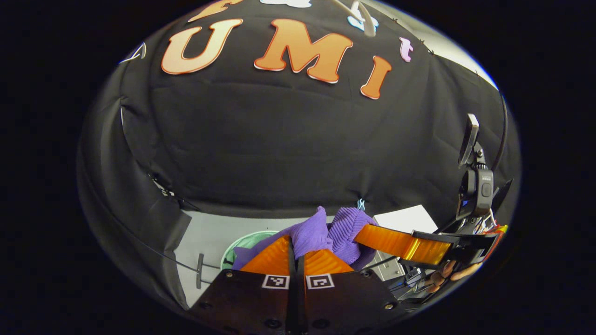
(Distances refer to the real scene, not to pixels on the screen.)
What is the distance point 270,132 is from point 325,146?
259 millimetres

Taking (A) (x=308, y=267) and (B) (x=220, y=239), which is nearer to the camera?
(A) (x=308, y=267)

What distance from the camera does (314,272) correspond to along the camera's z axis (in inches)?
2.85

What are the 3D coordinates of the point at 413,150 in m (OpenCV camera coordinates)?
(0.766, -0.152, 0.758)

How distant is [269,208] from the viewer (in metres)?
0.908

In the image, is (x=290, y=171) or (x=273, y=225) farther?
(x=273, y=225)

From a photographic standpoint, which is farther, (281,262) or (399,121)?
(399,121)

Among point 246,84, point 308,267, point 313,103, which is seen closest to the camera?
point 308,267

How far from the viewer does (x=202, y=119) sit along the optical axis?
44.2cm

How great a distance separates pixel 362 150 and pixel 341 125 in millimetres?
216

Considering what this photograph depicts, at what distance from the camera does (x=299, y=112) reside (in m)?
0.529

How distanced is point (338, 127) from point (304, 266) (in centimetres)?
62.6

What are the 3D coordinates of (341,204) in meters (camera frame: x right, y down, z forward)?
(0.320, 0.288, 1.031)

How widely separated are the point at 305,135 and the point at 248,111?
10.04 inches

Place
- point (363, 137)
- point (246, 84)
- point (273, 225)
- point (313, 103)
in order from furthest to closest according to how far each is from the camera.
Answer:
point (273, 225) > point (363, 137) > point (313, 103) > point (246, 84)

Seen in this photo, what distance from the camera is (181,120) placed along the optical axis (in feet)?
1.337

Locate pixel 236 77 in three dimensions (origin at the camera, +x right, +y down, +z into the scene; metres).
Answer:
(-0.200, -0.345, 0.363)

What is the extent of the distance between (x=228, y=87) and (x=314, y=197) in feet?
2.671

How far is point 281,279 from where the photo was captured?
5.8 centimetres

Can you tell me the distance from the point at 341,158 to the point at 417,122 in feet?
1.861

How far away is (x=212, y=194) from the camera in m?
0.717

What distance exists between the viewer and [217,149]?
551 millimetres

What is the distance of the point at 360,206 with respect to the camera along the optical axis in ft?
3.482
